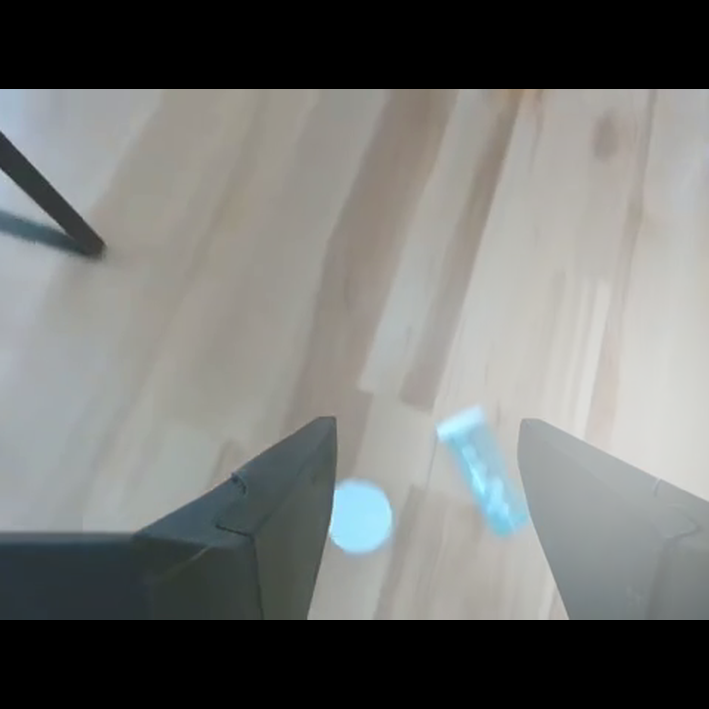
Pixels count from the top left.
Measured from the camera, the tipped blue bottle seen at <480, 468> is 24.7 centimeters away.
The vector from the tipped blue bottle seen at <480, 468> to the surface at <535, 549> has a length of 5.4 centimeters.
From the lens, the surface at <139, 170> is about 29.6 centimeters away.
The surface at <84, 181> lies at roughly 29.2 centimeters from the camera.
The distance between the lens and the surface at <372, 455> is 25.8 centimeters.
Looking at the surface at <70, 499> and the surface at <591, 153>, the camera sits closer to the surface at <70, 499>.
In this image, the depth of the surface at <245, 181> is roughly 29.7 centimeters.
